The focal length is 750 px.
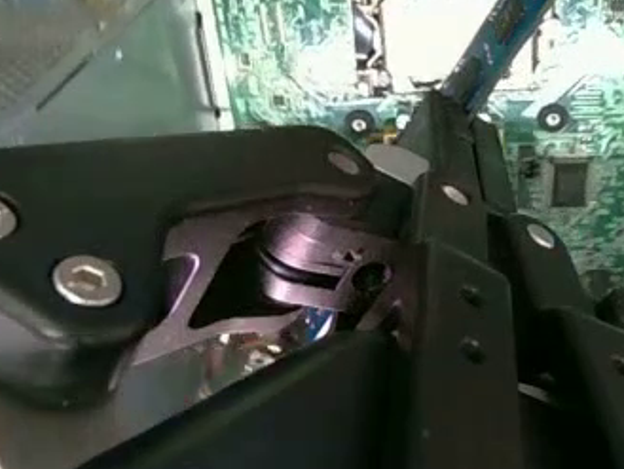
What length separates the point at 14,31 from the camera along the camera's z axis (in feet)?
0.751

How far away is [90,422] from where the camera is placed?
3.05 inches

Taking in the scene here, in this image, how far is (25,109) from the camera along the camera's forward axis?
17.7cm

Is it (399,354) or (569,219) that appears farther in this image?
(569,219)

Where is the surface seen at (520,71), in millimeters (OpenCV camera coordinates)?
(77, -60, 267)

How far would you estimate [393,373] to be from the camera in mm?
86

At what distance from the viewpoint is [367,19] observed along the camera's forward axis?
10.45 inches

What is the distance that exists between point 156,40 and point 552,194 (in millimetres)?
163

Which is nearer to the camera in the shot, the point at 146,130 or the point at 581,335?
the point at 581,335

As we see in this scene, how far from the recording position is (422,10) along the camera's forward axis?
0.259 meters

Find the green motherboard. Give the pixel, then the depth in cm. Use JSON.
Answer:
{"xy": [300, 29], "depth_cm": 27.5}

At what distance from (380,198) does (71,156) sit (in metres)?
0.051

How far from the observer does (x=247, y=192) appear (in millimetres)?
101

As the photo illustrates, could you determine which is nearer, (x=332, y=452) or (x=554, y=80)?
(x=332, y=452)

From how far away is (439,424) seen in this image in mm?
72

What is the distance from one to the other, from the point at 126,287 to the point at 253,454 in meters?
0.021

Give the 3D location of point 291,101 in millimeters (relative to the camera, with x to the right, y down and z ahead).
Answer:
(-8, -52, 293)

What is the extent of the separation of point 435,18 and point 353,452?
0.696ft
